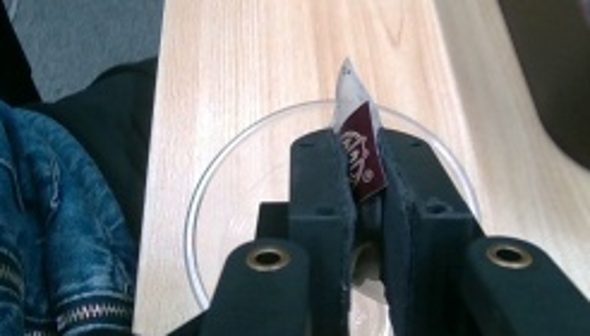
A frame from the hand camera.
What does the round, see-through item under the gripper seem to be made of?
Clear glass or plastic

I want to know how far point (99, 116) is from the camera. Measure in centimeters.
36.5 centimetres

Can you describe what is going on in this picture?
A black two-fingered gripper is holding a small packet with a dark-red section and a pale, pointed end. Below it, a clear round dish sits on a light wood-look surface. Part of someone's clothing shows on the left, and there is a dark object in the upper right.

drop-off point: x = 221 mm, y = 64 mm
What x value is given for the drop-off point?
221 mm

How far off is the spot @ (572, 87) from the table @ (284, 1) in centimeters?
15.5 centimetres

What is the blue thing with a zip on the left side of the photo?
It looks like a piece of denim clothing worn by someone sitting there.

